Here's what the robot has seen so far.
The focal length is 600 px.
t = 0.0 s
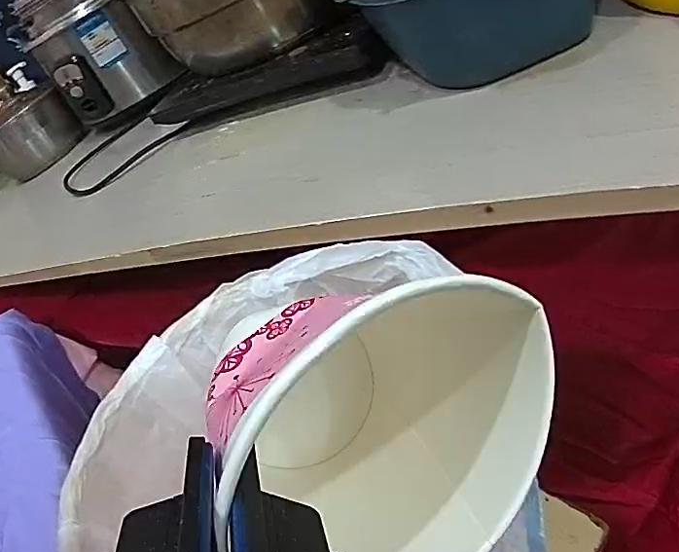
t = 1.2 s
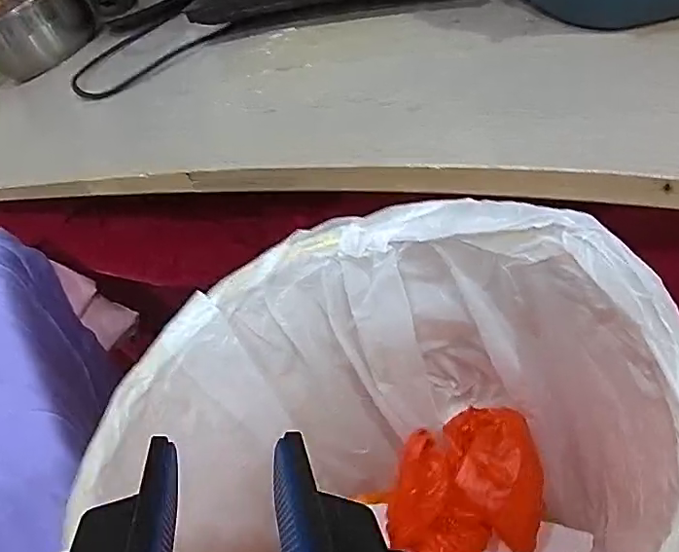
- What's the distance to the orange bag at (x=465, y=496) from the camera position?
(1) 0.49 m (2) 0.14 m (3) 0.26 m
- 3
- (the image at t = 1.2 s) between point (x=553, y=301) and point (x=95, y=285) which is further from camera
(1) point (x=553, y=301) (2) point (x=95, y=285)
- 2
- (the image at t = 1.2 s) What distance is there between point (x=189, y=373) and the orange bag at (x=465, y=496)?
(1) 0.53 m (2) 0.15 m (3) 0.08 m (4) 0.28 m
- 2
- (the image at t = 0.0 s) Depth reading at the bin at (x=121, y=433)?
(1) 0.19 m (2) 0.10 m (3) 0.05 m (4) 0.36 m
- 4
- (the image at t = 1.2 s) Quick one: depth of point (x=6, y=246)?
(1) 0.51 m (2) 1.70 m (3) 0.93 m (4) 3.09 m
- 1
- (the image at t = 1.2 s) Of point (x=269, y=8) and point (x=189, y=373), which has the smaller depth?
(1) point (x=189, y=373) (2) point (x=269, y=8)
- 1
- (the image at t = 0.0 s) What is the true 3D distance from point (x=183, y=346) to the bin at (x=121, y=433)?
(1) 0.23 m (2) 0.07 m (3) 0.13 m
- 2
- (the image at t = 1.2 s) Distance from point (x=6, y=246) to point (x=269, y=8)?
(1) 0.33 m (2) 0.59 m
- 1
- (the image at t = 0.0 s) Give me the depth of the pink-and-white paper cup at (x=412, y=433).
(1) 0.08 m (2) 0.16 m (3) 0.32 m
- 2
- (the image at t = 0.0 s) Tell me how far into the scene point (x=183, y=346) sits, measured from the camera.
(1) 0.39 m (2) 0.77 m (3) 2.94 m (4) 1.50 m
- 1
